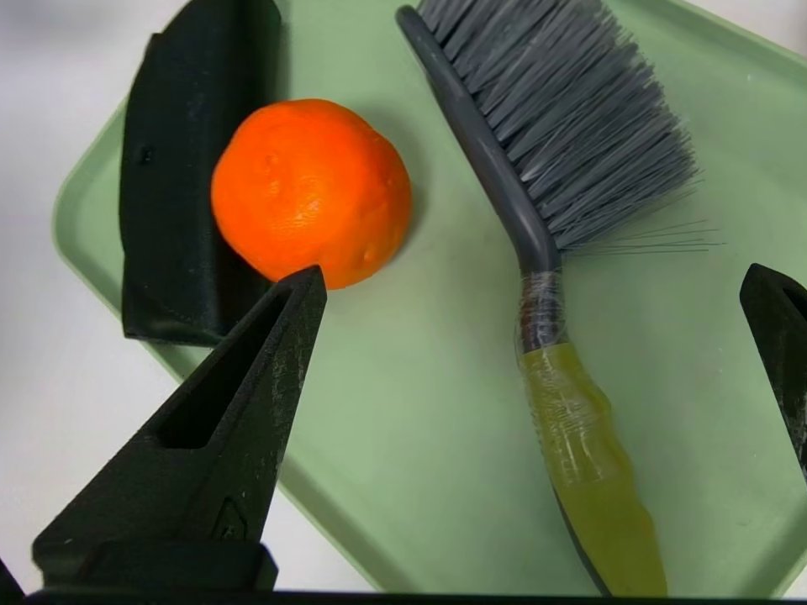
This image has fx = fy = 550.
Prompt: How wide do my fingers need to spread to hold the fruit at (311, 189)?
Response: about 7.3cm

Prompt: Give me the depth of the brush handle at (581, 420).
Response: about 19.1cm

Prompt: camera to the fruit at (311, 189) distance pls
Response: about 18.7cm

